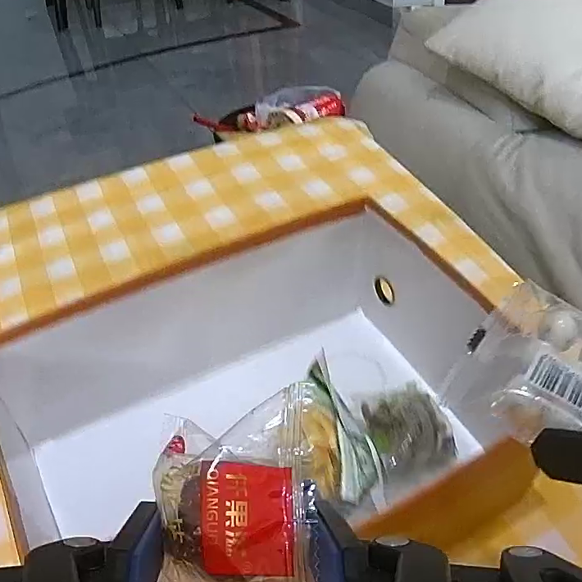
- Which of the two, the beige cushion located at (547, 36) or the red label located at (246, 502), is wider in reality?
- The beige cushion.
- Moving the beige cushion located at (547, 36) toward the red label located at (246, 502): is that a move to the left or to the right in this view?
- Left.
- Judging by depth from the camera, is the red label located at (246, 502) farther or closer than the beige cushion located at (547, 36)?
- Closer.
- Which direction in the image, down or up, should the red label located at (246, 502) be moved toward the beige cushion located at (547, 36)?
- Up.
